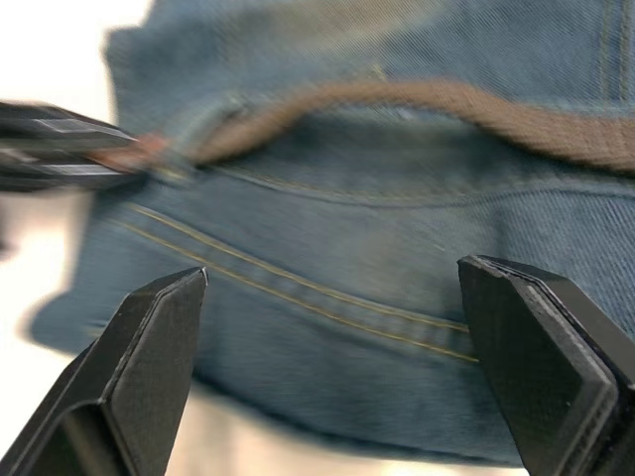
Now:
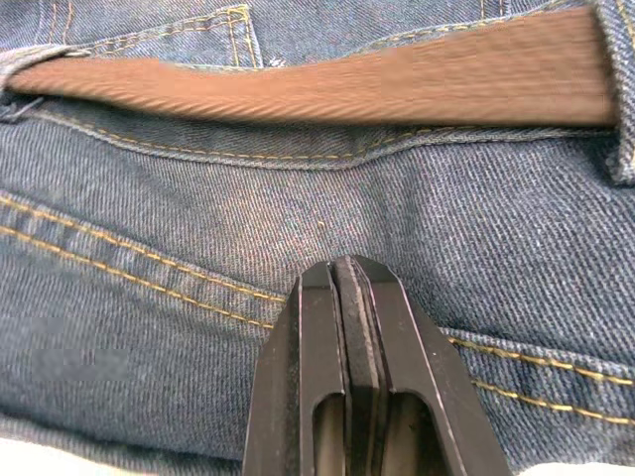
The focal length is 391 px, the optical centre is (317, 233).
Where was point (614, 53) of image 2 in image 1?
out of view
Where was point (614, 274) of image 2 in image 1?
out of view
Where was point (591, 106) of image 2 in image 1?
out of view
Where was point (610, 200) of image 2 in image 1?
out of view
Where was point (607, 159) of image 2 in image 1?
out of view
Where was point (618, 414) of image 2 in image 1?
out of view
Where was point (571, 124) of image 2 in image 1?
out of view
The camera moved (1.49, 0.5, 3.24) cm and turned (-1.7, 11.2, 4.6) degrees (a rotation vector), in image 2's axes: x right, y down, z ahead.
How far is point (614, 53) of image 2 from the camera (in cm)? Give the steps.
Match in image 1: out of view, so can't triangulate
Depth by eye ≈ 8.4 cm
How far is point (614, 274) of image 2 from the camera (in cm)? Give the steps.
Match in image 1: out of view, so can't triangulate
Depth by eye ≈ 7.5 cm
